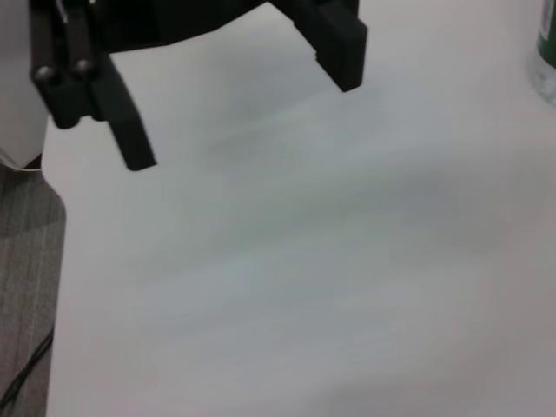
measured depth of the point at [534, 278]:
24 cm
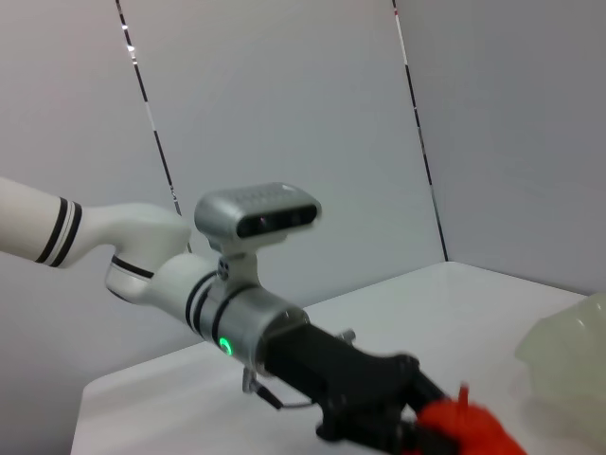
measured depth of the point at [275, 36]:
84 cm
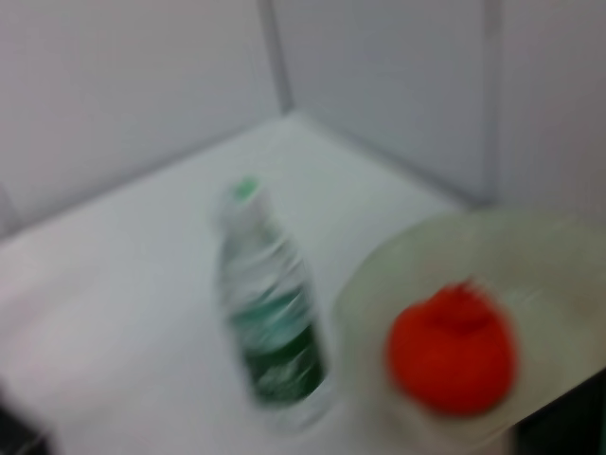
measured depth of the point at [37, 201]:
75 cm
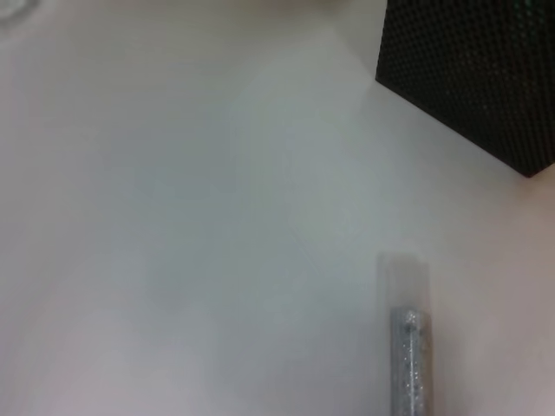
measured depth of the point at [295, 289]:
20 cm
